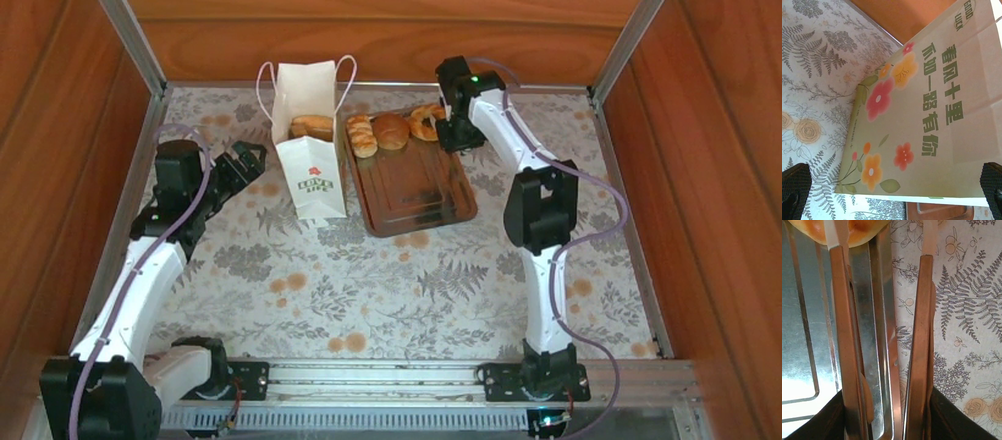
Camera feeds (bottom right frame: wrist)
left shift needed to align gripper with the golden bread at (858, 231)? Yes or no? yes
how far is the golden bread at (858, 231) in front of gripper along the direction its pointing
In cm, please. Close to 9.3 cm.
